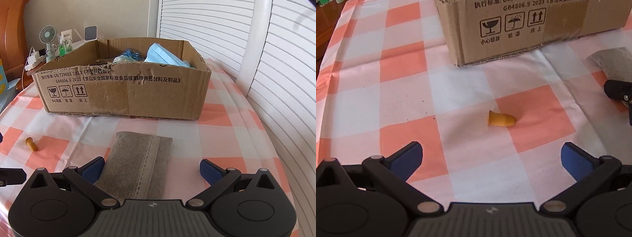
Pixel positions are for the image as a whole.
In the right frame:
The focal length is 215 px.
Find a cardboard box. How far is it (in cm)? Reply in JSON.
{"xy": [552, 15], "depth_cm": 20.5}
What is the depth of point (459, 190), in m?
0.147
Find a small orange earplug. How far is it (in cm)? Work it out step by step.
Location: (502, 120)
Edge pixels: (488, 117), (516, 121)
Span in pixels = √((516 - 488)² + (121 - 117)²) = 28 px
Real span ≈ 2.5 cm
Depth = focal length · real span / span in pixels = 215 · 2.5 / 28 = 19.2 cm
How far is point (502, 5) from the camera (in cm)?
17.7
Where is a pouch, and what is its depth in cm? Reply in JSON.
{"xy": [621, 66], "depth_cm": 20.9}
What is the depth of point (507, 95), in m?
0.201
